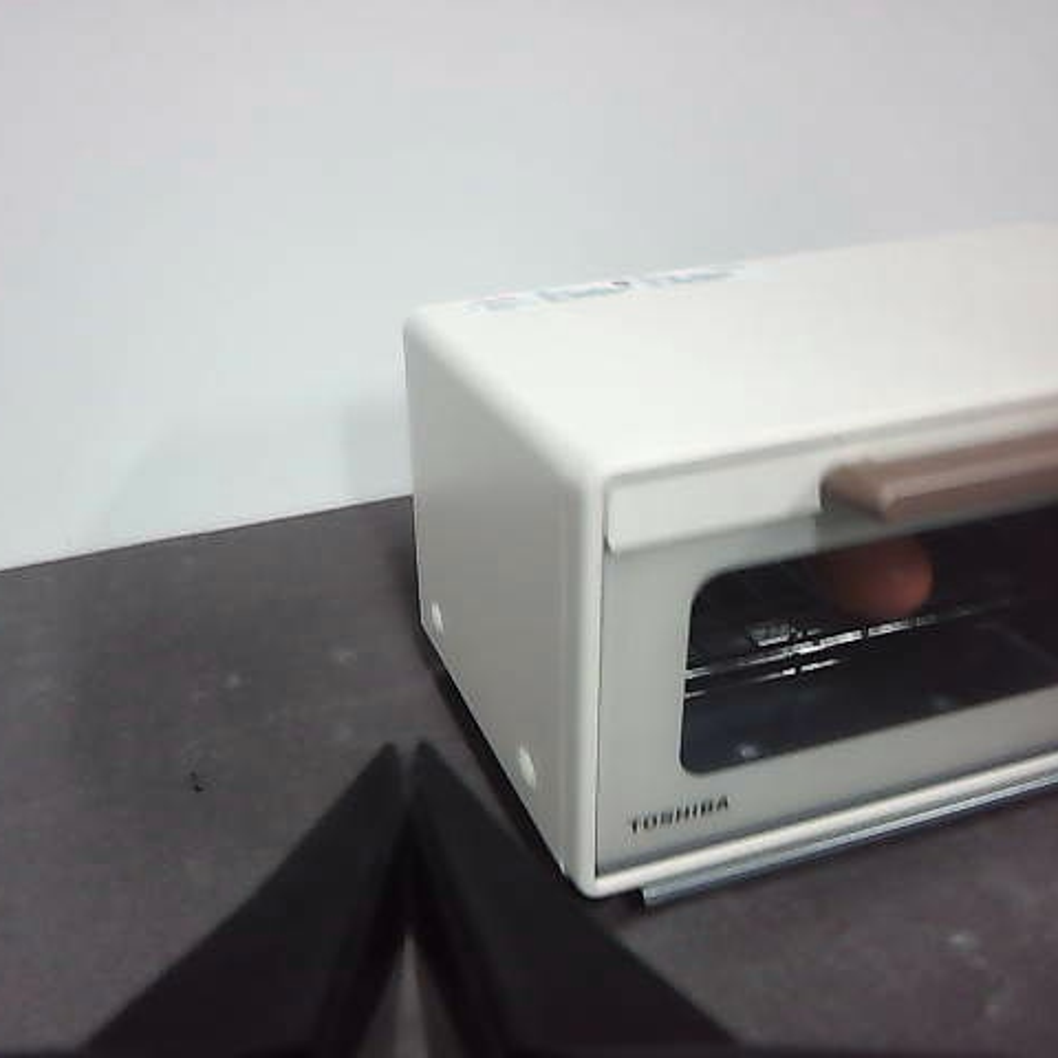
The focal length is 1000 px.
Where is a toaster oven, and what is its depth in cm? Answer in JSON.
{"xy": [757, 516], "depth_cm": 32.1}
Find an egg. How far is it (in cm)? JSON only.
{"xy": [880, 596], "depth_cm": 37.1}
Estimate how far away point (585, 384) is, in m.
0.362
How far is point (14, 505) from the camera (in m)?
0.696
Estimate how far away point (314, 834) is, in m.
0.097
